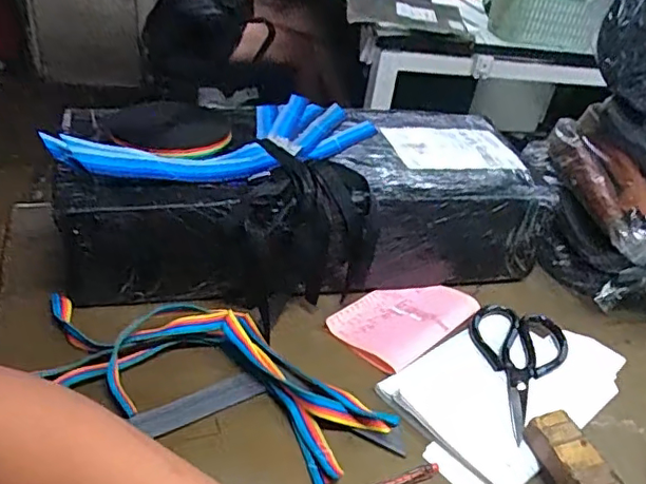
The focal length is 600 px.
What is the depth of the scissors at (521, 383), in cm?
59.6
